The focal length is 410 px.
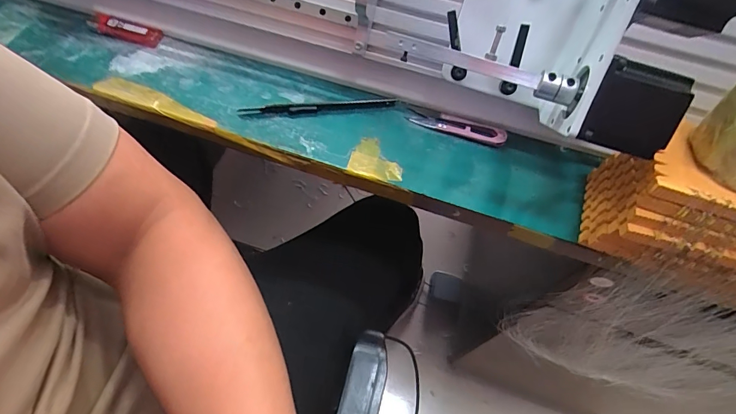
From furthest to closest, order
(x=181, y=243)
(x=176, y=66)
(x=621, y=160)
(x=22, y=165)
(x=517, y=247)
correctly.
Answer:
(x=517, y=247) → (x=176, y=66) → (x=621, y=160) → (x=181, y=243) → (x=22, y=165)

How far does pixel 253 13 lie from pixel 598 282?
1.443 ft

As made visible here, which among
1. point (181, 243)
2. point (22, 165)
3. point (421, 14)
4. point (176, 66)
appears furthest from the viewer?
point (176, 66)

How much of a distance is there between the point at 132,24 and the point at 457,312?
0.899 meters

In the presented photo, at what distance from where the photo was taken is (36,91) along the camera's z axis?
0.746 feet

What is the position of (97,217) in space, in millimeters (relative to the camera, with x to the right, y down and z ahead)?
(-158, 6, 240)

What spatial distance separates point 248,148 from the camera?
15.97 inches

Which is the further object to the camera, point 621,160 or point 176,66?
point 176,66

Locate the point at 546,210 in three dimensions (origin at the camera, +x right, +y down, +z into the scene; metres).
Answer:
(0.167, 0.003, 0.383)

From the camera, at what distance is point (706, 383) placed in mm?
478

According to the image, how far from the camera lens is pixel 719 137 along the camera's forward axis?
0.915 feet

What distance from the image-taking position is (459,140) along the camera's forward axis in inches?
16.47

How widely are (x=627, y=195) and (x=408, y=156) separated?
0.610 feet

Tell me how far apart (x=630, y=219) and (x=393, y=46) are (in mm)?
252

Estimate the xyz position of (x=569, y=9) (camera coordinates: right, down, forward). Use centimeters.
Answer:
(17.6, -17.3, 35.9)

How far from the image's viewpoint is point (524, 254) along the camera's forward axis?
1009mm

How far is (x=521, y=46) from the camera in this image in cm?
35.1

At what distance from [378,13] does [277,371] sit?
1.095ft

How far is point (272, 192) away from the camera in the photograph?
50.34 inches

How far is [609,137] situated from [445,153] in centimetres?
15.9

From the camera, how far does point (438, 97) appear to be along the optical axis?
417 mm

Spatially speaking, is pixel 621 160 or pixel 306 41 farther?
pixel 306 41

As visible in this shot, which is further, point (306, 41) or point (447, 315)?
point (447, 315)
